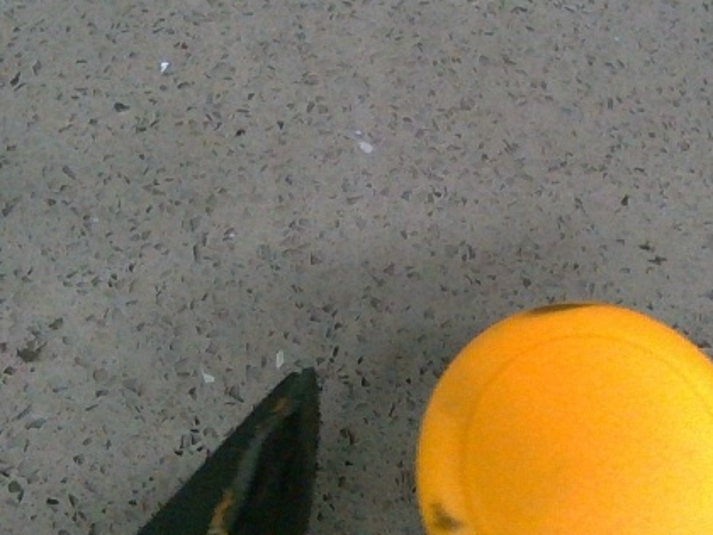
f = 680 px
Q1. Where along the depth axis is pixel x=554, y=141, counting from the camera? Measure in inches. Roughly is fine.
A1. It's 7 in away.

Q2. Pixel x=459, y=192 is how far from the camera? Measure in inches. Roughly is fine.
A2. The camera is 7 in from pixel x=459, y=192.

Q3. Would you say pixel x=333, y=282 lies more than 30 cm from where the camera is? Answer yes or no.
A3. no

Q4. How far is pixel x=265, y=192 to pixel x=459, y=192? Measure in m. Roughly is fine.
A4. Roughly 0.05 m.

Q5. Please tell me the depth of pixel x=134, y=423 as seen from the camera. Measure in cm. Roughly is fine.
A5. About 14 cm from the camera.

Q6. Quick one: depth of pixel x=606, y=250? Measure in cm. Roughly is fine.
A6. 17 cm.

